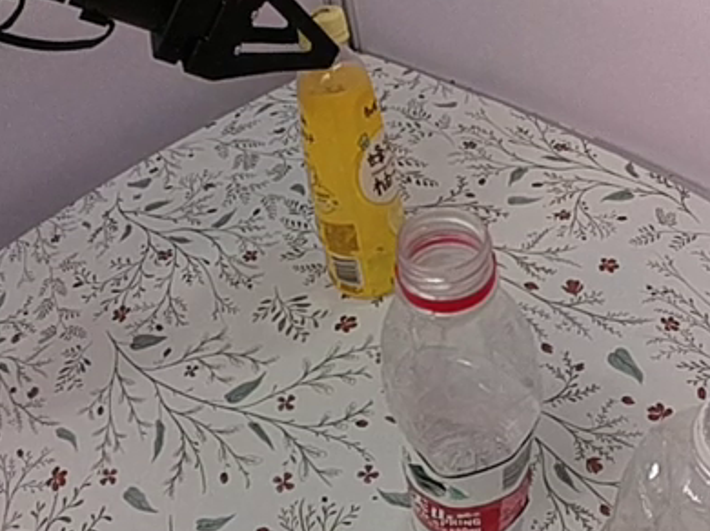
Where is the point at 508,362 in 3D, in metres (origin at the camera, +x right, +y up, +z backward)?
(0.054, -0.034, -0.210)

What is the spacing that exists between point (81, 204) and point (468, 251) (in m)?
0.60

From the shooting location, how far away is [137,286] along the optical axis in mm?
545

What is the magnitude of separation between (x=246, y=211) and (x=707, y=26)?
1.501 ft

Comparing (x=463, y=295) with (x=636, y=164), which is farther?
(x=636, y=164)

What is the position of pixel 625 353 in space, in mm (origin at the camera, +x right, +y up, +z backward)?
(188, -60, -401)

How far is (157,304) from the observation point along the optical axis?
0.52 m

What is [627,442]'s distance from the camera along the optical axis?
0.35 meters

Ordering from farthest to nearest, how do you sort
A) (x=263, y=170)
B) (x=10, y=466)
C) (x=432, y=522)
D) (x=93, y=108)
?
(x=93, y=108)
(x=263, y=170)
(x=10, y=466)
(x=432, y=522)

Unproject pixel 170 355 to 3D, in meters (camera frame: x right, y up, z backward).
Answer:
(-0.147, -0.069, -0.474)

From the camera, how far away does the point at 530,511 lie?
332 mm

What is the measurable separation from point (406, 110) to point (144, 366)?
406mm

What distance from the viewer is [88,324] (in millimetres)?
521

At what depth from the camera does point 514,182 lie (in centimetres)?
56.1

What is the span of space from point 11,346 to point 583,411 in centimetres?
49.2

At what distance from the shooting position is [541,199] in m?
0.54

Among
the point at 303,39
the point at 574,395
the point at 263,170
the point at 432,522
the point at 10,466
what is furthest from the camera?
the point at 263,170

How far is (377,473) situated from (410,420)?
0.16 meters

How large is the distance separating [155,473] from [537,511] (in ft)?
0.83

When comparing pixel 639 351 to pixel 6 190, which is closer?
pixel 639 351

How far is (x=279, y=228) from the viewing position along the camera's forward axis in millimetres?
568

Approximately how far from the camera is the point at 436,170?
594mm

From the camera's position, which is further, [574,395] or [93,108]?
[93,108]
